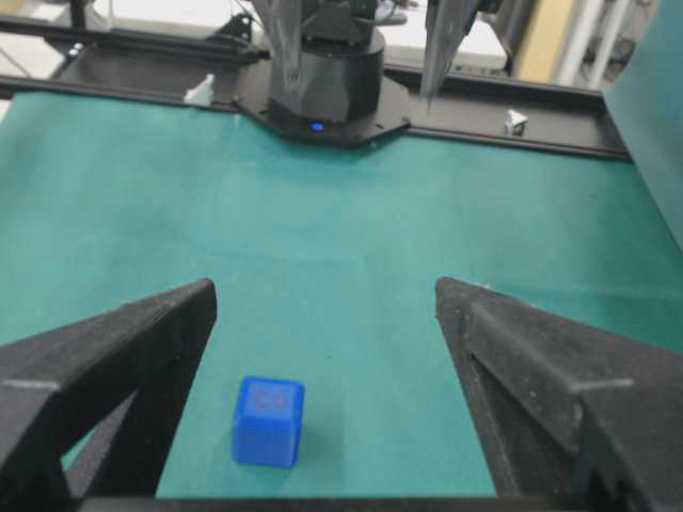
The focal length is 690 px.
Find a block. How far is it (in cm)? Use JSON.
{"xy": [269, 421], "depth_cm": 40.3}
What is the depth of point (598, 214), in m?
0.699
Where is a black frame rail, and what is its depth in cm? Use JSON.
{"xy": [534, 101], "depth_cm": 86.8}
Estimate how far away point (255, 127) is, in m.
0.742
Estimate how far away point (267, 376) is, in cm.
48.4
